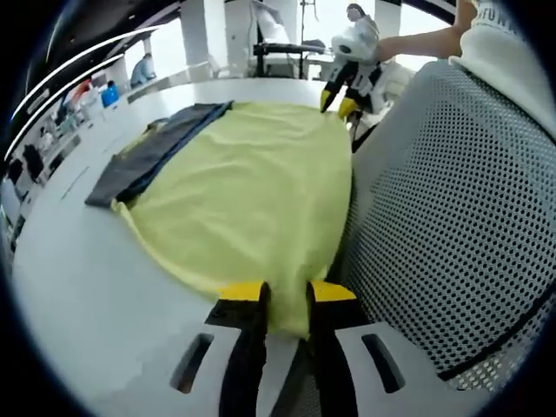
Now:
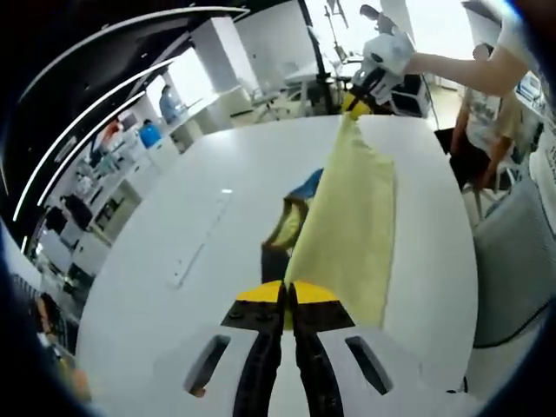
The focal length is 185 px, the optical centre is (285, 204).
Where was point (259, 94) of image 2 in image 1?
[223, 73]
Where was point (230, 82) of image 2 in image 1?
[201, 57]
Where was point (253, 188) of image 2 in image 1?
[143, 123]
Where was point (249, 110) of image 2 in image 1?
hidden
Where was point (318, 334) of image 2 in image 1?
on the gripper
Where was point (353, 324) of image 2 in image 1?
on the gripper
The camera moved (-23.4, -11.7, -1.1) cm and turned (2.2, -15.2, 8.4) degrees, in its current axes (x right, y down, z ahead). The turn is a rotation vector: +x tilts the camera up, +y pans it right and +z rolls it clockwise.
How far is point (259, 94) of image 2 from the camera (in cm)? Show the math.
Same point in image 1: (223, 73)
Lens distortion: too large to triangulate
Estimated depth ≈ 291.4 cm
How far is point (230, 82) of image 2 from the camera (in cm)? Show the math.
Same point in image 1: (201, 57)
Lens distortion: too large to triangulate
Estimated depth ≈ 311.6 cm
